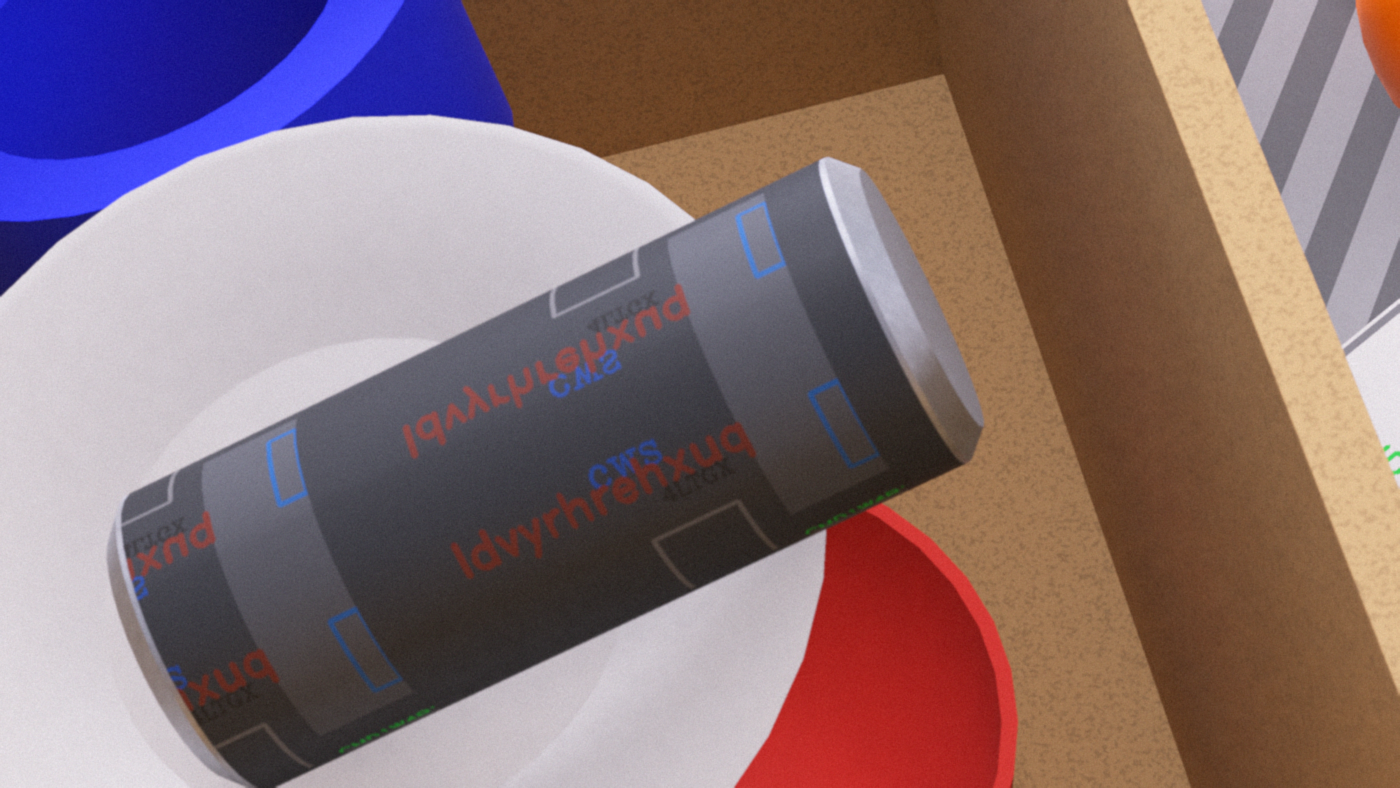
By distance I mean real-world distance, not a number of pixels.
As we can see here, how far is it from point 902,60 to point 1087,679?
16.9cm

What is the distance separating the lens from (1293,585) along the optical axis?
0.655 m

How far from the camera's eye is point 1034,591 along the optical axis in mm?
874

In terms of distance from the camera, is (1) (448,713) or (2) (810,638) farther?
(2) (810,638)

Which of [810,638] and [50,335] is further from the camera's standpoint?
[810,638]

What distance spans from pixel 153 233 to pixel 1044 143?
17.9 centimetres

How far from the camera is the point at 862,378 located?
65.1 cm

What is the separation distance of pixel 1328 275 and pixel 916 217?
9.1cm

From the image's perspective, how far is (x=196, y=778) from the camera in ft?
2.337

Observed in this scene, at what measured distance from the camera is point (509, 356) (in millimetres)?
666

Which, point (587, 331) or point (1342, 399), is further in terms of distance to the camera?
point (587, 331)

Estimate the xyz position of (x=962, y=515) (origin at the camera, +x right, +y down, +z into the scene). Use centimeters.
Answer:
(5.4, 2.5, 88.9)

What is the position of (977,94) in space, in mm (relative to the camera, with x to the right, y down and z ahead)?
(59, -64, 911)

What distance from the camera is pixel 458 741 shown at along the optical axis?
707 millimetres

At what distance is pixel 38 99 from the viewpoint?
2.700ft

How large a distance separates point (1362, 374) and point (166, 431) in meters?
0.260

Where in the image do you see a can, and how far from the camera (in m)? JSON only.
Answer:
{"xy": [542, 478], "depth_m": 0.658}

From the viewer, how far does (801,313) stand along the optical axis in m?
0.651
